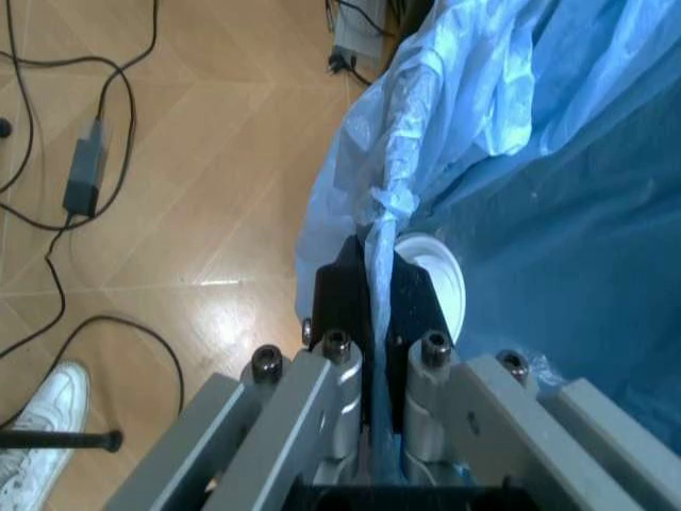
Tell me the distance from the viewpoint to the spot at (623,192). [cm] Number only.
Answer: 19.0
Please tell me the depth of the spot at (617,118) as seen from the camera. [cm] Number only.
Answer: 17.7
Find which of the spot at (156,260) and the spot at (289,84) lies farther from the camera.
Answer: spot at (289,84)
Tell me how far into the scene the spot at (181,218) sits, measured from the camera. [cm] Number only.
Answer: 81.9
